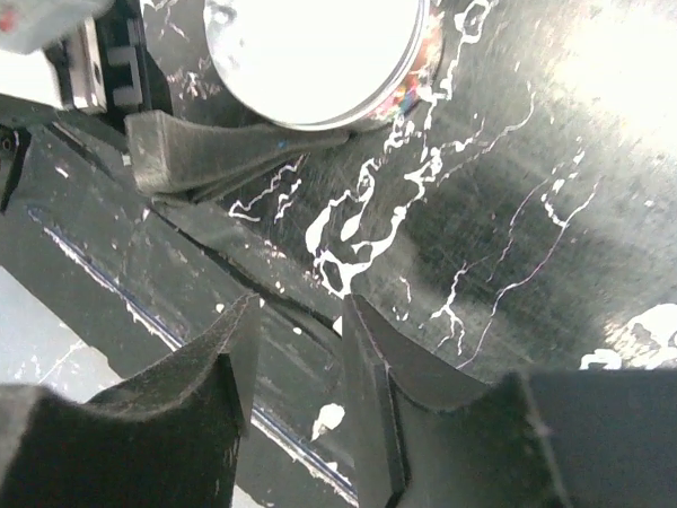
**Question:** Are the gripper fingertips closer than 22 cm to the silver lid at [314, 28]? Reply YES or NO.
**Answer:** YES.

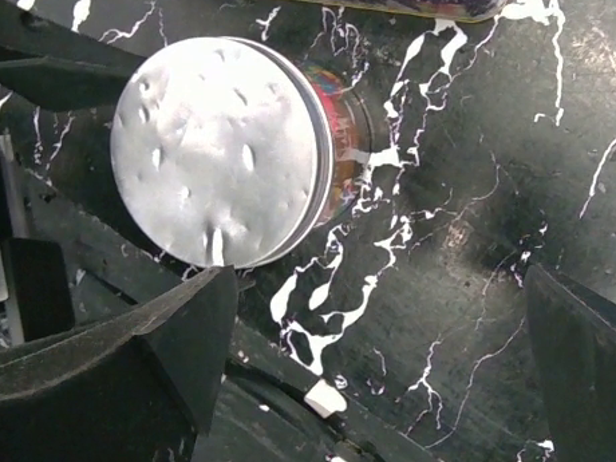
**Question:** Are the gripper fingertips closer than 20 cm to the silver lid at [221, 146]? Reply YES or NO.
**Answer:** YES.

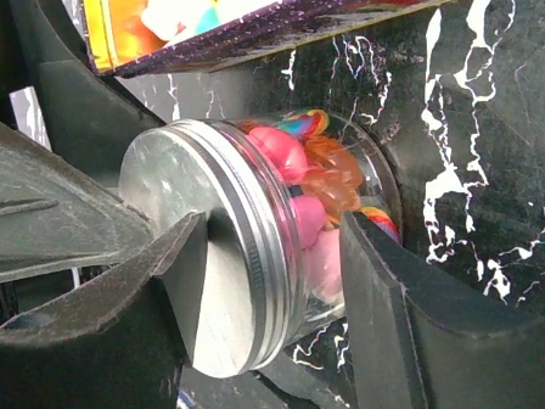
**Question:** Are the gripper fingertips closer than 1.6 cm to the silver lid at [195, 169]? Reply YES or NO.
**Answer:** NO.

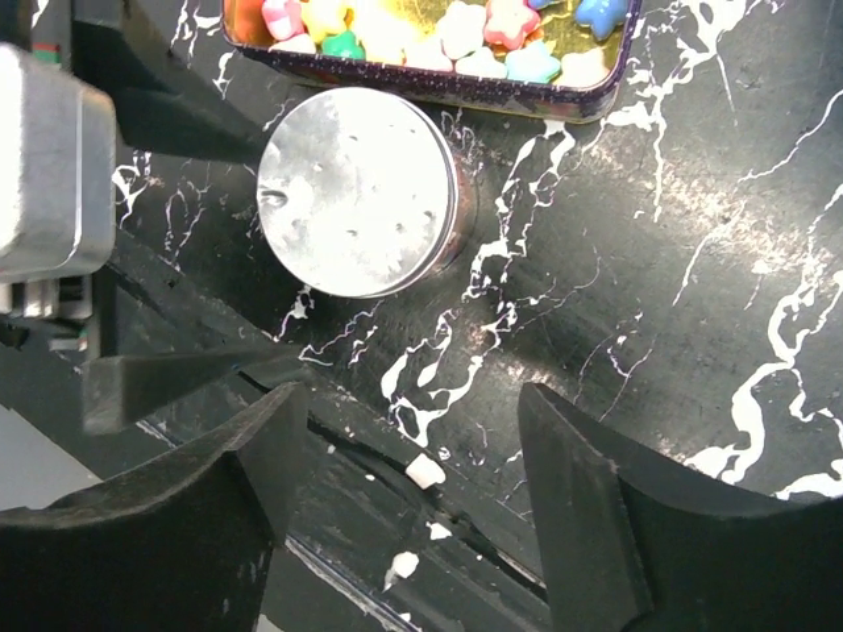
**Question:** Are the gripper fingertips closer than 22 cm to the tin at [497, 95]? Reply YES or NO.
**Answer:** YES.

